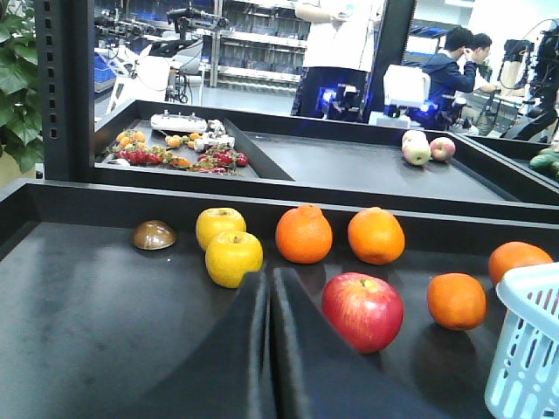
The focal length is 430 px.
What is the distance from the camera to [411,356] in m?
0.534

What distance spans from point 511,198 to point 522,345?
2.942ft

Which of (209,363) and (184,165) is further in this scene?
(184,165)

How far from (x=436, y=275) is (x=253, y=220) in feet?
1.074

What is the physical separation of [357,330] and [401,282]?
0.800 ft

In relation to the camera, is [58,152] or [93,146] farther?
[93,146]

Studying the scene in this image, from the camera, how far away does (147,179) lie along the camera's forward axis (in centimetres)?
83.9

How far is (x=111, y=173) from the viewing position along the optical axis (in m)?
0.829

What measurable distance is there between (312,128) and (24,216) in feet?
3.474

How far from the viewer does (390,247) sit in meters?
0.706

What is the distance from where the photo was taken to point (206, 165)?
1.063m

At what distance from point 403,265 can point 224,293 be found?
337mm

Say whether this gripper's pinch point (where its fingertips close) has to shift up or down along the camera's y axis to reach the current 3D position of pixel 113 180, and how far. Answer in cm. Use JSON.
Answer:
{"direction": "up", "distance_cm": 5.1}

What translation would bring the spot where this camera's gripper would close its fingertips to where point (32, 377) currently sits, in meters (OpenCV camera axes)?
(-0.233, 0.151, 0.301)

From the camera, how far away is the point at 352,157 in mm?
1391

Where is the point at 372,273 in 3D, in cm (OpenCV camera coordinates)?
(16.7, 13.8, 72.1)

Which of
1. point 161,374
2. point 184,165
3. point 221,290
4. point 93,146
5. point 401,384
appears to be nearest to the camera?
point 161,374

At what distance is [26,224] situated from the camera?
69.6 centimetres

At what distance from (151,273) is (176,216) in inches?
5.84

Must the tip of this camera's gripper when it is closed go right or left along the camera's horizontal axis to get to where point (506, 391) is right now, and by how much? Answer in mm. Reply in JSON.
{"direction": "right", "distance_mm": 233}

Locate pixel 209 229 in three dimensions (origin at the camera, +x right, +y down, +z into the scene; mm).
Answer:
(-98, 59, 669)

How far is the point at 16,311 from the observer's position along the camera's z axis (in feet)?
1.663

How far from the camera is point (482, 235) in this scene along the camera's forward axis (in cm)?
82.3

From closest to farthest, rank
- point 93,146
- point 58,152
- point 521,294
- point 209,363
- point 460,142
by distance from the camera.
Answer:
point 209,363 → point 521,294 → point 58,152 → point 93,146 → point 460,142

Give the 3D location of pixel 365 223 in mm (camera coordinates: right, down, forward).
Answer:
(155, 53, 720)

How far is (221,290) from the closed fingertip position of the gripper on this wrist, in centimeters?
50.4

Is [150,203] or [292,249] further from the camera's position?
[150,203]
